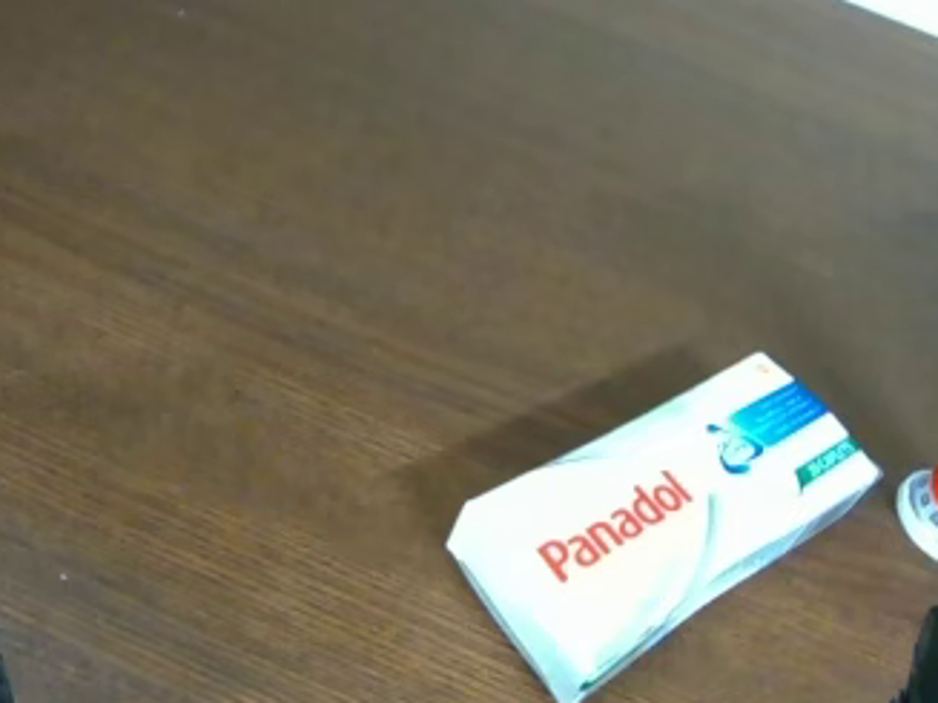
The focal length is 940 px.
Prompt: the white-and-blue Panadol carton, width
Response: Roughly 2.0 inches.

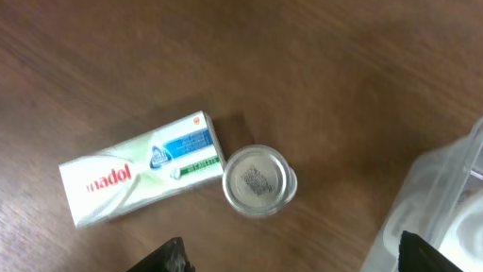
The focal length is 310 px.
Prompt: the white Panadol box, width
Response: Roughly 2.0 inches.

